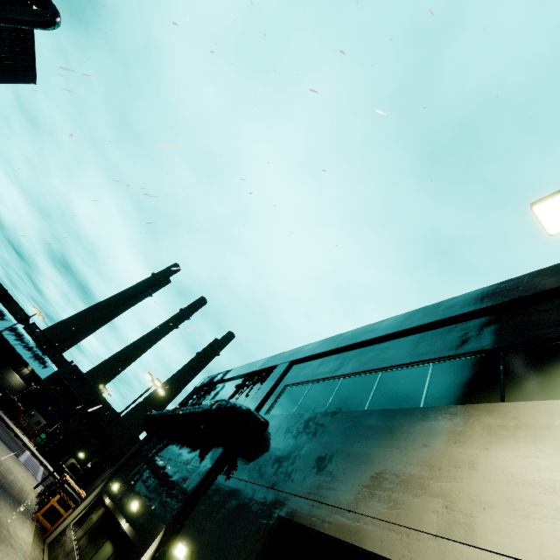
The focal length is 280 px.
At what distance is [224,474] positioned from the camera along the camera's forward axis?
8.56 m

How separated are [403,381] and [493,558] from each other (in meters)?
3.92

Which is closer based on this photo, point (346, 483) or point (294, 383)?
point (346, 483)

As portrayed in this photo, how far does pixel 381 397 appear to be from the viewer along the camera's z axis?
7098 millimetres

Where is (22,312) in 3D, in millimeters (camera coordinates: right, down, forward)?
(-50819, 6471, 55219)

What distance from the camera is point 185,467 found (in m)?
10.8

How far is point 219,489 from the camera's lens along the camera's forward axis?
26.5 ft

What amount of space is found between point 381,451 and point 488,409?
2.09m

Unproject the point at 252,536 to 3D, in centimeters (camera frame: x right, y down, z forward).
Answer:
(-57, 535, 584)

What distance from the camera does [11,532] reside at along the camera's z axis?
35.0ft

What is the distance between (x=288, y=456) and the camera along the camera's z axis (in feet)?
24.0

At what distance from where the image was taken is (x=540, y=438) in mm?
3977

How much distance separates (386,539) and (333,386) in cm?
489

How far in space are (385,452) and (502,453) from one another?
6.51 feet

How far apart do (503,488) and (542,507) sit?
0.43 m

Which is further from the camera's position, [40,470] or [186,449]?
[40,470]

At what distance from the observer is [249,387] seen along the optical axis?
13.8 meters

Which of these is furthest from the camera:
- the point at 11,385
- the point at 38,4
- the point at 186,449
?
the point at 11,385

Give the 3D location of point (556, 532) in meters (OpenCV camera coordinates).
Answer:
(3.08, 2.81, 3.12)

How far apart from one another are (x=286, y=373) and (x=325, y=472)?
6120 mm

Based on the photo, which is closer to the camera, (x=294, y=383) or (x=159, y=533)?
(x=159, y=533)

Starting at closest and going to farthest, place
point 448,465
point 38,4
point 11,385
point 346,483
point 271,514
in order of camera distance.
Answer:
point 448,465, point 346,483, point 271,514, point 38,4, point 11,385

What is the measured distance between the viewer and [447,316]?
7516 mm
